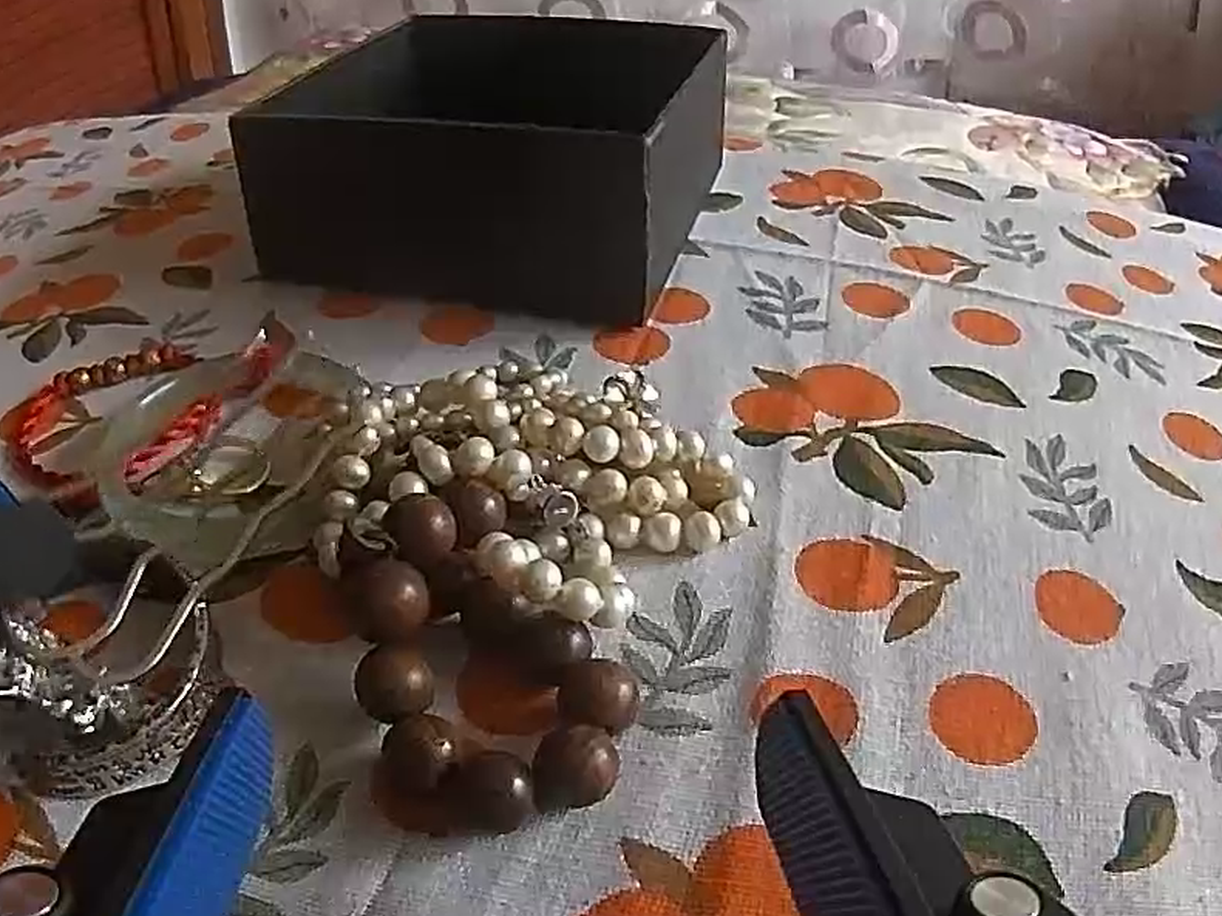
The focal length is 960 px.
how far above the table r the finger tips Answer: 2.6 cm.
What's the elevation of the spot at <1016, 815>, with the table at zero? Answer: 0.0 cm.
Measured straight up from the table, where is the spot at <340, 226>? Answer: 2.3 cm.
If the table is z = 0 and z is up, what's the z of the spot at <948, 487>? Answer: 0.0 cm.
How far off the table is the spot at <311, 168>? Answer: 4.1 cm.
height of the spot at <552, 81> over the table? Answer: 3.4 cm.
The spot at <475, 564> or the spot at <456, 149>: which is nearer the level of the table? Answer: The spot at <475, 564>.
